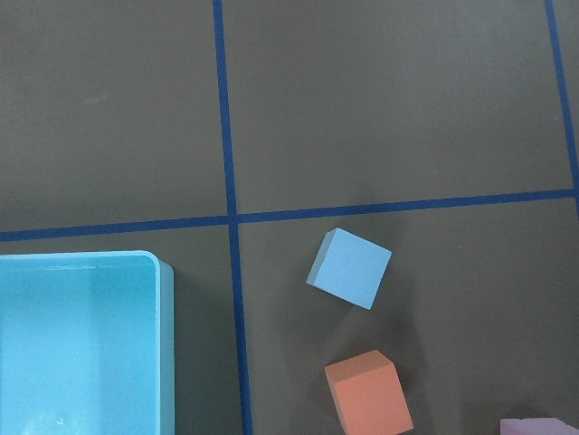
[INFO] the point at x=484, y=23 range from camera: 499 mm.
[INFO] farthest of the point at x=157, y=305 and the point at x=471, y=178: The point at x=471, y=178.
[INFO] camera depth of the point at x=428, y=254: 467 mm.
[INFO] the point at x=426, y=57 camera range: 490 mm.
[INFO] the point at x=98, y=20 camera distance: 470 mm.
